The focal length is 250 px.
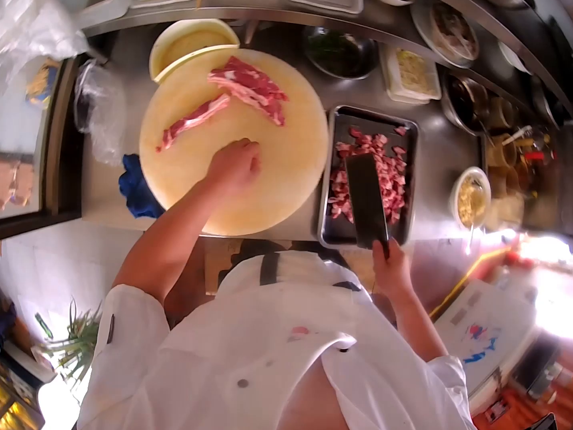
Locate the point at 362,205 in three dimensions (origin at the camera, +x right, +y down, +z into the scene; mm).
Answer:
(159, -17, 494)

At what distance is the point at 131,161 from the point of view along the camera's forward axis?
559 millimetres

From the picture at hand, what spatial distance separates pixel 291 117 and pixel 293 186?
16.6 centimetres

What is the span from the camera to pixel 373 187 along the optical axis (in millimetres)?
463

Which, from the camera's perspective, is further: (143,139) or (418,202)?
(418,202)

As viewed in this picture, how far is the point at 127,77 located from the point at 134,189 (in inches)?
18.98

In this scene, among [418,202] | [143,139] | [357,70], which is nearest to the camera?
[143,139]

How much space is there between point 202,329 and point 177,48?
700mm

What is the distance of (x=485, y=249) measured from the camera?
192.4cm

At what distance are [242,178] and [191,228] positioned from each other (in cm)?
14.8

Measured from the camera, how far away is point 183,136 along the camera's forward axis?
521mm

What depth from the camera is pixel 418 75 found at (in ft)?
2.052

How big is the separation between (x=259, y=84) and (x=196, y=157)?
22.5 centimetres

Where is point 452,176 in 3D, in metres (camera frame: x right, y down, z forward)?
(0.614, -0.126, 0.747)

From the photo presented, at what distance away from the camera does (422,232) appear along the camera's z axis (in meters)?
0.699

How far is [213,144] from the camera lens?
536mm

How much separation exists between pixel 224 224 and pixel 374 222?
345 millimetres

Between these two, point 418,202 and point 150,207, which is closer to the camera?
point 150,207

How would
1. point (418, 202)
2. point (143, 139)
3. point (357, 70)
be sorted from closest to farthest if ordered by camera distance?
point (143, 139), point (357, 70), point (418, 202)

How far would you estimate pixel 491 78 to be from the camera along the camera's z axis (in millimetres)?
512

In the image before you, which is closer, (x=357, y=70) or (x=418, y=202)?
(x=357, y=70)

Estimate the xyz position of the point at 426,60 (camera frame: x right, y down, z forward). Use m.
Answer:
(0.466, -0.492, 0.588)

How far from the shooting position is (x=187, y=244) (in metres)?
0.384
